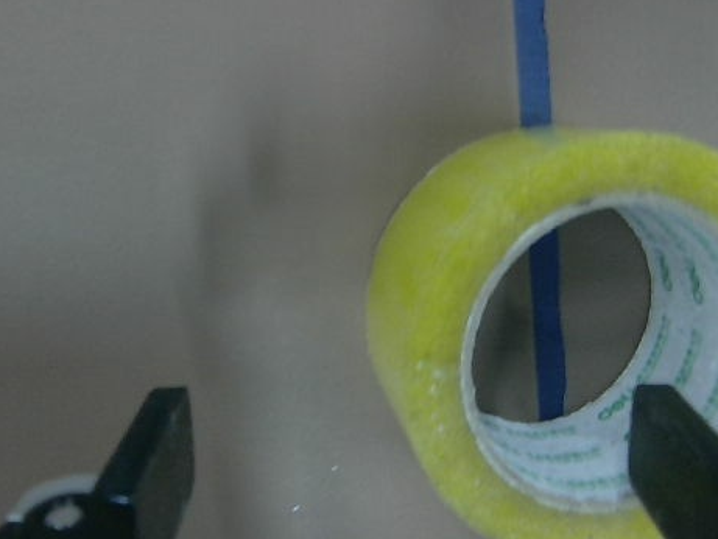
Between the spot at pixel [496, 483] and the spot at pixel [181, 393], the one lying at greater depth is the spot at pixel [496, 483].
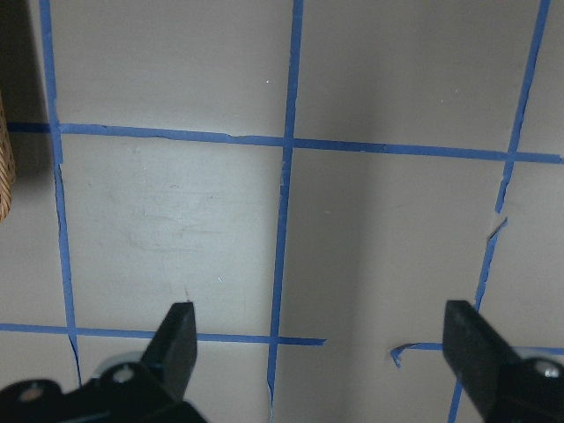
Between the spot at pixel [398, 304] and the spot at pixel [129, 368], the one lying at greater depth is the spot at pixel [398, 304].
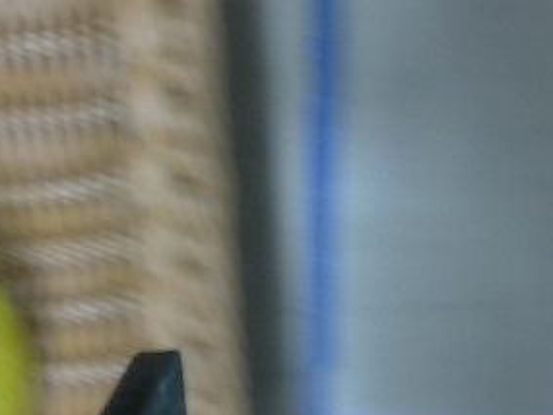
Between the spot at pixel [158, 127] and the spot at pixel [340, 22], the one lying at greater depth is the spot at pixel [340, 22].
